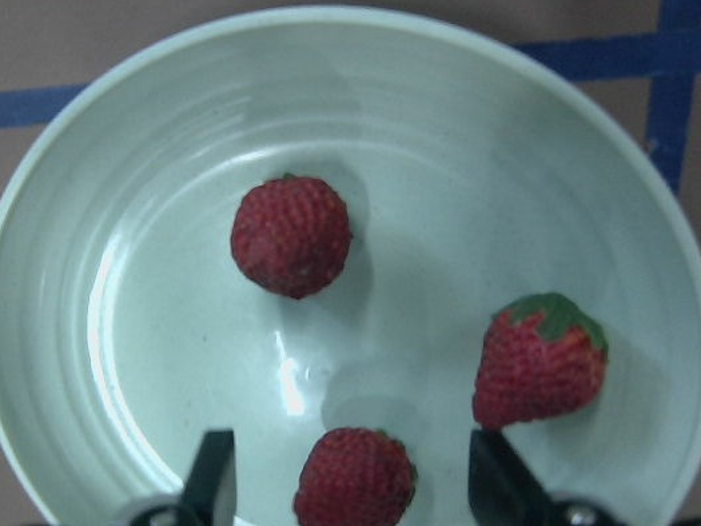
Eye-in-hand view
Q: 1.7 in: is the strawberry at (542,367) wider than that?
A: No
